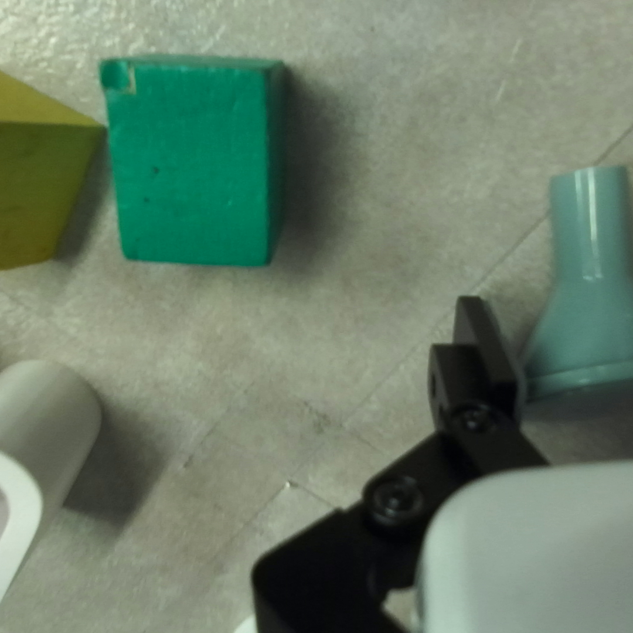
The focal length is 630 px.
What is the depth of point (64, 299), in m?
0.173
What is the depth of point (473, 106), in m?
0.150
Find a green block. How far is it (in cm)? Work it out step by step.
Position in the image: (197, 126)
Opposite edges: (190, 263), (192, 57)
Apparent span = √((192 - 190)² + (263 - 57)²) = 206 px
Physical span ≈ 4.1 cm
Depth = focal length · physical span / apparent span = 630 · 4.1 / 206 = 12.5 cm
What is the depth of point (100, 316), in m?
0.175
